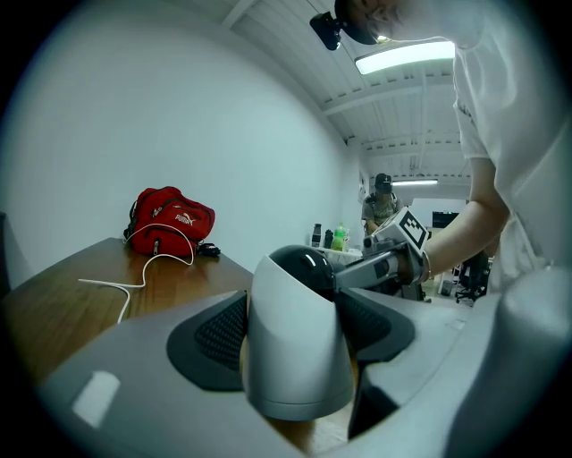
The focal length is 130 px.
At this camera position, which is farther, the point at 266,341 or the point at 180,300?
the point at 180,300

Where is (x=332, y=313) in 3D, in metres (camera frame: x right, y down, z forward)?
(0.025, 0.050, 0.068)

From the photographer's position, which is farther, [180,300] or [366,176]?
[366,176]

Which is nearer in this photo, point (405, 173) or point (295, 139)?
point (295, 139)

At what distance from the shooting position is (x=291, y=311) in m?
0.063

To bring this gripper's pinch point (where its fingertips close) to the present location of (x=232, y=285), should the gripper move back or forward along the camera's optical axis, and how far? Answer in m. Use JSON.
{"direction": "forward", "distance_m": 0.217}

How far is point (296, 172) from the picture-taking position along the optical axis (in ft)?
4.475

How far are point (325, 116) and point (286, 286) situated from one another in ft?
8.665

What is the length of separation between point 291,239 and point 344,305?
4.281 ft

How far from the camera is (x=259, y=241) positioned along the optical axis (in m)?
1.084

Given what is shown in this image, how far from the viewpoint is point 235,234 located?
0.925 m

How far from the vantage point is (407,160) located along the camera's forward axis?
2.600 m

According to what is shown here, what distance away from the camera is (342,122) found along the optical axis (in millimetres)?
2094

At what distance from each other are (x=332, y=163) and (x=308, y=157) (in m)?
0.696

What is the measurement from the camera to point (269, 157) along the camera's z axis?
1.094 metres

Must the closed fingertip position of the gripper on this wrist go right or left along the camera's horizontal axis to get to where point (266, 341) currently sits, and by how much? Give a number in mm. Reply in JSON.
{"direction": "left", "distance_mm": 20}

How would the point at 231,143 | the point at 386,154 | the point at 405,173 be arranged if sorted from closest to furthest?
1. the point at 231,143
2. the point at 386,154
3. the point at 405,173

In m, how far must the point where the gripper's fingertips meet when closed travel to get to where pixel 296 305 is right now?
0.047

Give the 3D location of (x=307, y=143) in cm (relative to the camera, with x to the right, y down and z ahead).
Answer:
(22.6, -101.9, 149.5)

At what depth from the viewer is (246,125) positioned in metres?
0.895

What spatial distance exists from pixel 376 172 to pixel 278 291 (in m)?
4.806

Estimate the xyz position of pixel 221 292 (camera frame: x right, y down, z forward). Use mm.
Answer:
(-159, 154, 277)

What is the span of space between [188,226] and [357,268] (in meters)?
0.601

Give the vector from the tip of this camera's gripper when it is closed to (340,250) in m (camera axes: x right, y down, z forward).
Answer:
(0.503, 0.181, 1.195)

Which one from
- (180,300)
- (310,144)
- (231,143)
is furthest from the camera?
(310,144)

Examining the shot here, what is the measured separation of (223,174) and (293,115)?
44.41 inches

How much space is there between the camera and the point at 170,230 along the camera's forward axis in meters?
0.412
